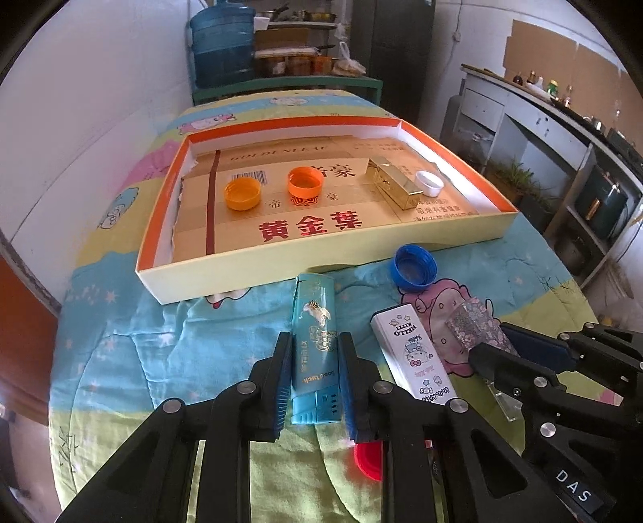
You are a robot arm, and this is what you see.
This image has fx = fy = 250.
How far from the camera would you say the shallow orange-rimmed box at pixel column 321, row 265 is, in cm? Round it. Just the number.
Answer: 15
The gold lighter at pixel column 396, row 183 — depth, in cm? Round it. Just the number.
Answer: 20
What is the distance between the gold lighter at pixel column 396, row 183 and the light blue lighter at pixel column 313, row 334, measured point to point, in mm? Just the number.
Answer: 150
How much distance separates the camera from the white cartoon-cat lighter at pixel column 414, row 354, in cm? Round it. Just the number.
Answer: 11
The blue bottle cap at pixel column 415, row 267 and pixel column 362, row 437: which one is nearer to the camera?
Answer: pixel column 362, row 437
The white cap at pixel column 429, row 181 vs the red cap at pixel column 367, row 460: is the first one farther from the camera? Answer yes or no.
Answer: yes
